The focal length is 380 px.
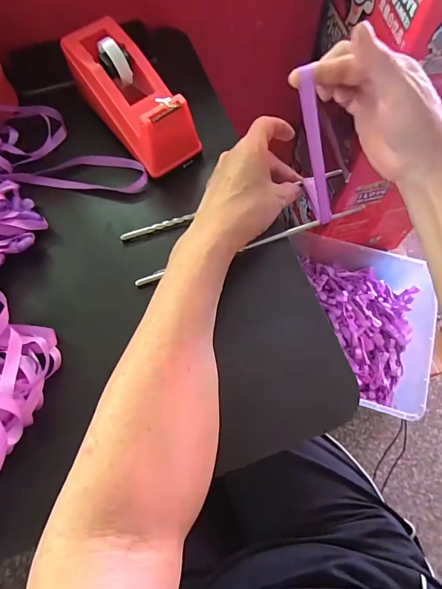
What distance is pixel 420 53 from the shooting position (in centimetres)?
40.1

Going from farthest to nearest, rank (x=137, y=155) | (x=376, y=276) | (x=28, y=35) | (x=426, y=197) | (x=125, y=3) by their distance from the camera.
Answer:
(x=376, y=276) → (x=125, y=3) → (x=28, y=35) → (x=137, y=155) → (x=426, y=197)

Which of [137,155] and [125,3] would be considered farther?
[125,3]

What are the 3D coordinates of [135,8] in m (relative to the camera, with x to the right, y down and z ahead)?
(-0.112, -0.374, 0.499)

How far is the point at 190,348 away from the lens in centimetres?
26.9

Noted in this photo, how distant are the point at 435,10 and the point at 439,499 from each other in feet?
3.38

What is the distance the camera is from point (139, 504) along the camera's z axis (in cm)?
22.5

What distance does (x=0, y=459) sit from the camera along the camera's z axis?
26.5cm

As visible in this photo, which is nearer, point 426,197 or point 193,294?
point 193,294

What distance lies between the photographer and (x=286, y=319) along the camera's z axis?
12.67 inches

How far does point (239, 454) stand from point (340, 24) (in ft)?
1.88

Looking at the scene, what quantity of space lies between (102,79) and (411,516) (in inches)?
43.64

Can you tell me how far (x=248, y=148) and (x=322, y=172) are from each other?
0.07 meters

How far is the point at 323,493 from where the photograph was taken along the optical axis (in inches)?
18.52

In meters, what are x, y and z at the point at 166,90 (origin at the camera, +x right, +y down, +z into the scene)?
(-0.052, -0.194, 0.364)

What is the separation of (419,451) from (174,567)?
952mm

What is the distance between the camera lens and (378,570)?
0.39 meters

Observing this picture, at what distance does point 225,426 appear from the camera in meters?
0.29

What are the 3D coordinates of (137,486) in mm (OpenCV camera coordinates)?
(-49, 114, 226)

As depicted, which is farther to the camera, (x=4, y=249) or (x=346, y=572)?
(x=346, y=572)

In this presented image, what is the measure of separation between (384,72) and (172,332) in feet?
0.77

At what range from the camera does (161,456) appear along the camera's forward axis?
23.7 cm

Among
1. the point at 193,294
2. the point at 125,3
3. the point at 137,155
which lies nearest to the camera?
the point at 193,294
